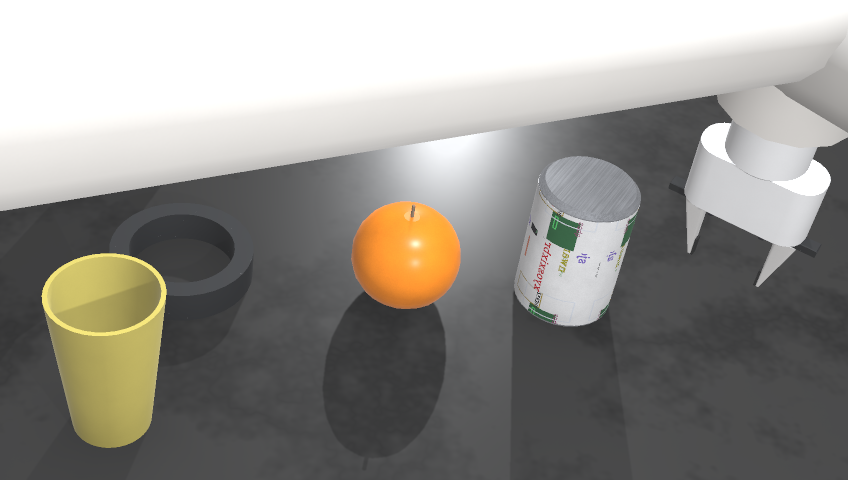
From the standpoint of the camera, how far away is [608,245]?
844 mm

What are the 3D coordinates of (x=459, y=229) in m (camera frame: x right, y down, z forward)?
(0.029, -0.009, 0.969)

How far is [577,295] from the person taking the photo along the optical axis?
2.858ft

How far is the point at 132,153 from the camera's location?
318mm

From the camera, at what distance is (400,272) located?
0.841 meters

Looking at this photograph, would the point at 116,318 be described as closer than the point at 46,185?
No

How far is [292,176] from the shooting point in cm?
99.4

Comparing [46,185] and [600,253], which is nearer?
[46,185]

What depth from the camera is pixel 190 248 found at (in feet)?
2.986

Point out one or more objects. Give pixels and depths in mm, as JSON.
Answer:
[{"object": "can", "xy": [576, 240], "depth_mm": 839}]

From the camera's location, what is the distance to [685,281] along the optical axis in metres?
0.955

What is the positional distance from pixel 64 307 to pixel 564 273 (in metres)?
0.346

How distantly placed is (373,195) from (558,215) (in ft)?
0.676

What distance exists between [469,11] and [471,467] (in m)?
0.455

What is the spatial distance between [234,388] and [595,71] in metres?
0.444

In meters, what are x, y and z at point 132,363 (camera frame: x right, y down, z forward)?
(-0.172, 0.073, 0.707)

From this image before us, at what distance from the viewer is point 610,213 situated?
2.718ft

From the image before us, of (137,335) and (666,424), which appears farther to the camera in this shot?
(666,424)
